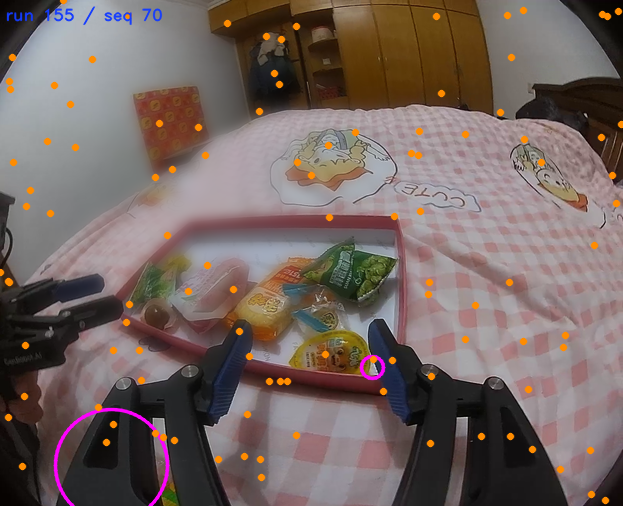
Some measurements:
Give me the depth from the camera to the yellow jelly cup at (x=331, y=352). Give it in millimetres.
Estimated at 133 mm.

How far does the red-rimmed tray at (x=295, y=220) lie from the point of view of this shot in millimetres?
Roughly 274 mm from the viewpoint.

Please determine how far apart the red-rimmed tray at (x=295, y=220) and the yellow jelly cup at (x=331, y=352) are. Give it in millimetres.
I get 173 mm.

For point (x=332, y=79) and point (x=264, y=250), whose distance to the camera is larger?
Point (x=332, y=79) is further away.

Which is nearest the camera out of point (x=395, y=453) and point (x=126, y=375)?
The closer one is point (x=395, y=453).

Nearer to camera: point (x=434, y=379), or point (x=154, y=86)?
Point (x=434, y=379).

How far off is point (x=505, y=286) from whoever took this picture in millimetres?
Its depth is about 169 mm.

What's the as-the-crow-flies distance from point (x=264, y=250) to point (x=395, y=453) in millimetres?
It's about 237 mm.

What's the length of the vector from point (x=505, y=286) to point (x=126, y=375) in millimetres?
341 mm

